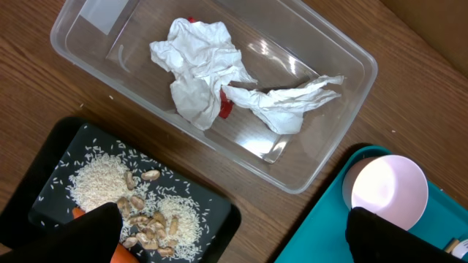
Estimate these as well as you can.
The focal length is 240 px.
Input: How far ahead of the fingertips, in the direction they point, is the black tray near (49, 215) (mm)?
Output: 174
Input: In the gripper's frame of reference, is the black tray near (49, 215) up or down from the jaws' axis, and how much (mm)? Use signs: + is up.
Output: -178
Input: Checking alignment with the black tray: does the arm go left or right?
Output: left
